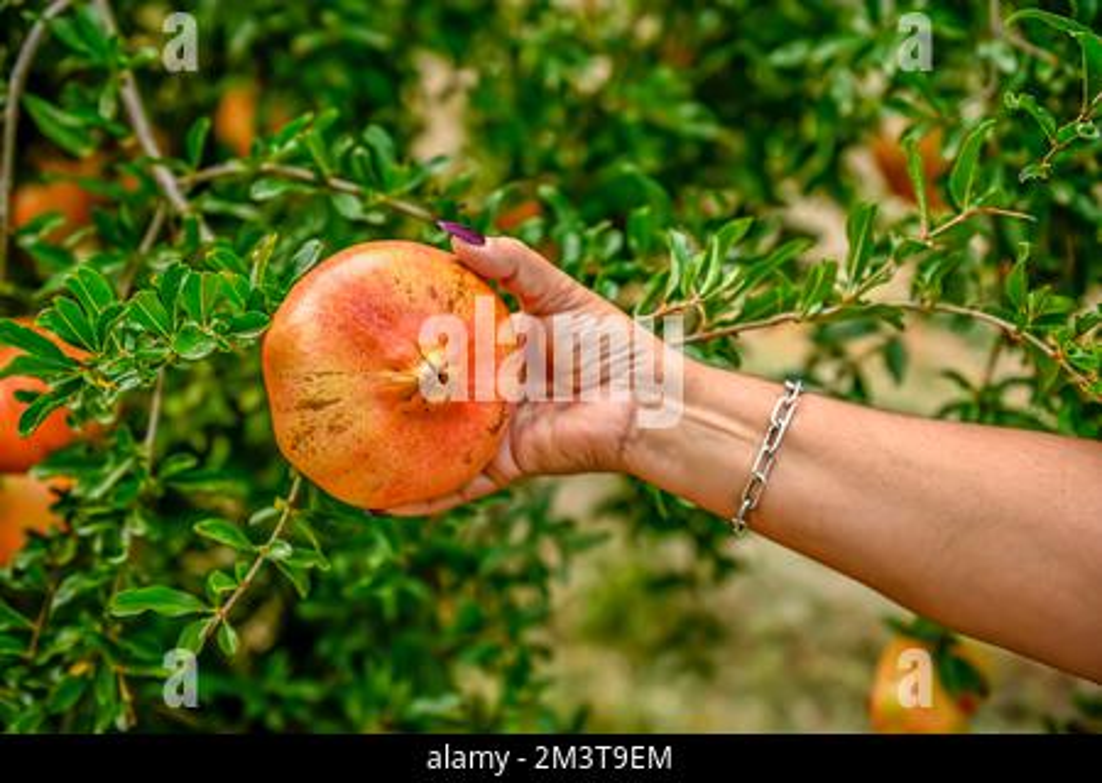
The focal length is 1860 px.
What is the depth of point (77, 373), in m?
0.676
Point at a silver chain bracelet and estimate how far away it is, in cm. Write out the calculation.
Pixel: (767, 453)
Endpoints: (735, 534), (797, 380)
Size in the image = sqrt((797 - 735)^2 + (534 - 380)^2) = 166 px
True size: about 6.5 cm
Depth = focal length * true size / size in the image = 1860 * 6.5 / 166 = 72.8 cm
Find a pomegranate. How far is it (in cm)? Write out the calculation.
Pixel: (388, 375)
Endpoints: (380, 507), (395, 243)
Size in the image = sqrt((395 - 380)^2 + (507 - 243)^2) = 264 px
True size: about 9.6 cm
Depth = focal length * true size / size in the image = 1860 * 9.6 / 264 = 67.6 cm
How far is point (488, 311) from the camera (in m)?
0.697
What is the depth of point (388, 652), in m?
0.968
